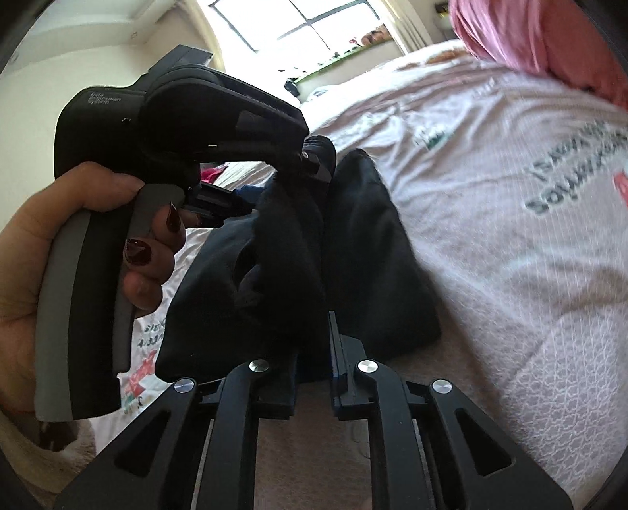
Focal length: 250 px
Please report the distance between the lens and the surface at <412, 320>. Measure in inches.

It's 3.9 inches away.

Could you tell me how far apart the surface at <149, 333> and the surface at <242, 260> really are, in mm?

Straight line: 350 millimeters.

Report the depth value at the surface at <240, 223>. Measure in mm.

Close to 235 millimeters.

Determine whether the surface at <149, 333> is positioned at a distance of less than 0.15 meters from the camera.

no

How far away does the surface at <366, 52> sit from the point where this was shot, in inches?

Roughly 77.1 inches.

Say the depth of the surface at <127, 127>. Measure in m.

Somewhere near 0.063 meters.

